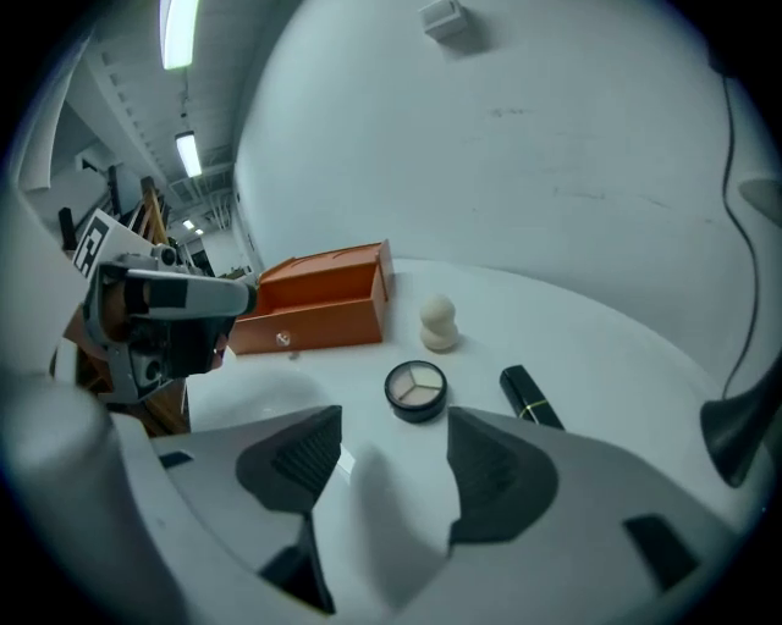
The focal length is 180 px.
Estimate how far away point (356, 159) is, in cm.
46.1
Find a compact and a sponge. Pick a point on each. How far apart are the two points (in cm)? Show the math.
Compact: pixel (414, 391), depth ≈ 12.8 cm
Sponge: pixel (439, 321), depth ≈ 16.4 cm
Offset across the image ≈ 5.6 cm
Depth offset = 16.4 − 12.8 = 3.6 cm
Distance = √(offset across the image² + depth offset²) = √(5.6² + 3.6²) = 6.7 cm
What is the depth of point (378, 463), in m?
0.10
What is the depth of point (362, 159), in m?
0.45
